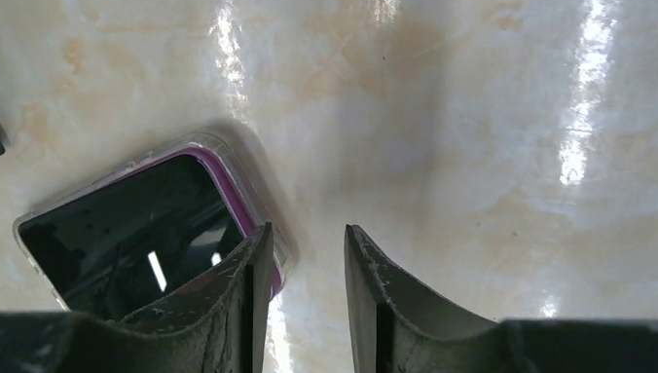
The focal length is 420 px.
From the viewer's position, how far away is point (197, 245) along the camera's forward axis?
181mm

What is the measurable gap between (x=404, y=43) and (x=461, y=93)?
24 millimetres

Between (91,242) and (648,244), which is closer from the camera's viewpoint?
(648,244)

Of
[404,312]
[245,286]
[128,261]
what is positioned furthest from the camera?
[128,261]

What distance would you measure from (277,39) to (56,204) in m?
0.143

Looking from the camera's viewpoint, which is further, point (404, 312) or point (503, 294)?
point (503, 294)

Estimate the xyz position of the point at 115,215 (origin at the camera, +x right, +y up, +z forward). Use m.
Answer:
(-0.097, -0.013, 0.189)

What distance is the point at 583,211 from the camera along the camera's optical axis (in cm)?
14.0

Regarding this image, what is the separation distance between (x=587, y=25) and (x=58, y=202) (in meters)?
0.229

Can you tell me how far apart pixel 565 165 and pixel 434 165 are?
41mm

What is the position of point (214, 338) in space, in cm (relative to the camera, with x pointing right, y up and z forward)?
(-1.9, -2.6, 7.1)

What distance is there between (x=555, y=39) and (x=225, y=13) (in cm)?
10.6

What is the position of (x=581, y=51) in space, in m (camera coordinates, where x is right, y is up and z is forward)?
(0.072, 0.039, 0.120)

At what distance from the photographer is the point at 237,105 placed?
16.0 cm

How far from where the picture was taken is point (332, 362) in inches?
8.09

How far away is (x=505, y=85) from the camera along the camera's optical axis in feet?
0.426

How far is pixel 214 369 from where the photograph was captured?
2.84 inches

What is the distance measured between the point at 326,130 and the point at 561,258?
0.094 meters

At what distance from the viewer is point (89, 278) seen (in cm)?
21.1

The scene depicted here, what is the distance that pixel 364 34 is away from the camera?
135mm

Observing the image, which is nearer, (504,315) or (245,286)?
(245,286)

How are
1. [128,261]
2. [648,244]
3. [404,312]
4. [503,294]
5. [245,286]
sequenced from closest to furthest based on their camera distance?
1. [404,312]
2. [245,286]
3. [648,244]
4. [503,294]
5. [128,261]

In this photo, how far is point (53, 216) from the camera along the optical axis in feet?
0.666
